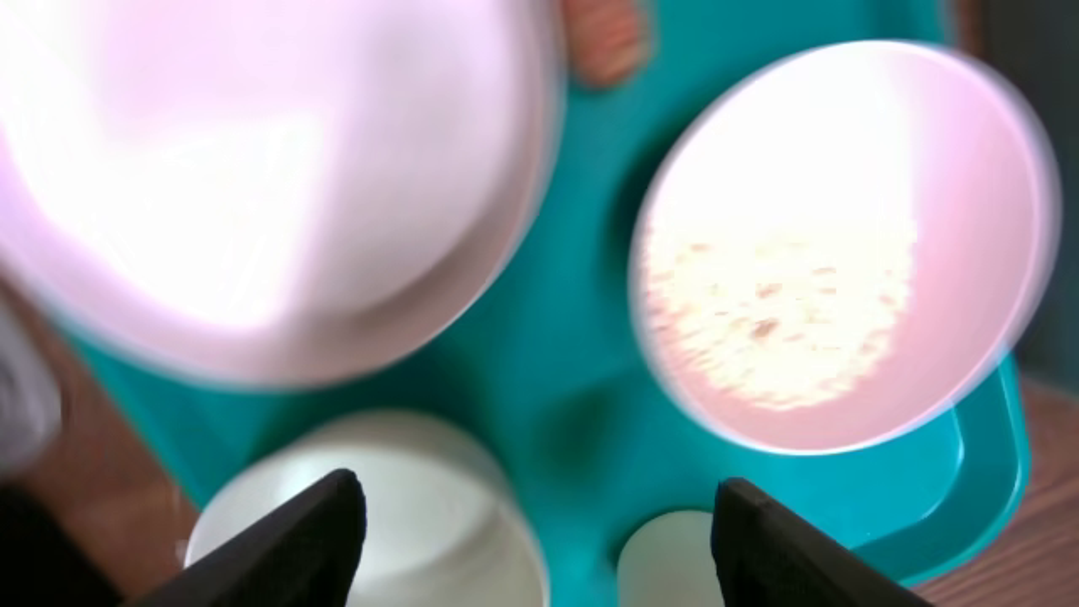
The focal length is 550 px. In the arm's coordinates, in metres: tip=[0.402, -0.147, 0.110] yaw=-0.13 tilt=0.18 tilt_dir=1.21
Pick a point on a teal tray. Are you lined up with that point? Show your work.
Teal tray: at (530, 373)
Spot straight below the gripper: (526, 310)
Error right in the image ≈ 0.001 m
Error up in the image ≈ -0.025 m
Image right, in the arm's axes = (cos(yaw), sin(yaw)) = (cos(-0.13), sin(-0.13)) = (0.992, -0.130)
Image up, in the arm's axes = (-sin(yaw), cos(yaw)) = (0.130, 0.992)
Move = error right · image right + error up · image up = 0.001 · (0.992, -0.130) + (-0.025) · (0.130, 0.992) = (-0.002, -0.025) m
Target = tip + move = (0.402, -0.147) + (-0.002, -0.025) = (0.400, -0.172) m
Length of the move = √((-0.002)² + (-0.025)²) = 0.025 m
Lined up (within 0.02 m)? 0.025 ≥ 0.02, so no
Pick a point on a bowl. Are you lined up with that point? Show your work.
Bowl: at (874, 134)
Spot straight below the gripper: (526, 310)
Error right in the image ≈ 0.102 m
Error up in the image ≈ 0.064 m
Image right, in the arm's axes = (cos(yaw), sin(yaw)) = (cos(-0.13), sin(-0.13)) = (0.992, -0.130)
Image up, in the arm's axes = (-sin(yaw), cos(yaw)) = (0.130, 0.992)
Move = error right · image right + error up · image up = 0.102 · (0.992, -0.130) + 0.064 · (0.130, 0.992) = (0.110, 0.050) m
Target = tip + move = (0.402, -0.147) + (0.110, 0.050) = (0.512, -0.097) m
Length of the move = √(0.110² + 0.050²) = 0.121 m
Lined up (within 0.02 m)? 0.121 ≥ 0.02, so no
